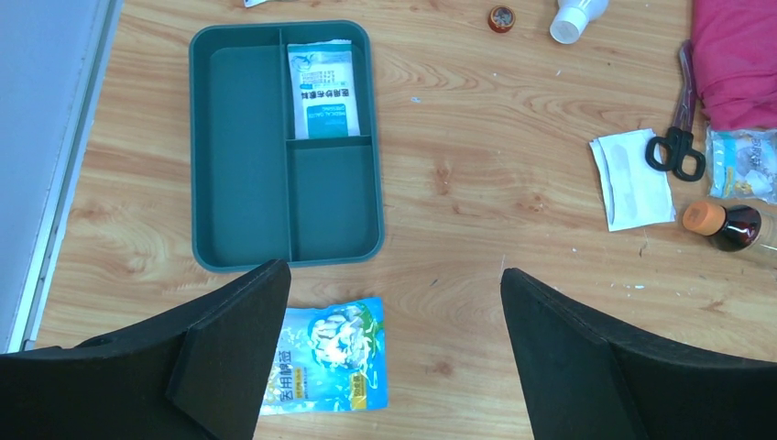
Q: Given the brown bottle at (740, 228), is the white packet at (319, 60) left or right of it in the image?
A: left
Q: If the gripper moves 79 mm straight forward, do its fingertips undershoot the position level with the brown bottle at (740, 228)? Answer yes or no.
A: yes
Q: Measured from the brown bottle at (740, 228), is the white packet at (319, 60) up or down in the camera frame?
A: up
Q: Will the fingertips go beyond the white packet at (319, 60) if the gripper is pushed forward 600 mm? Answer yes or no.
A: yes
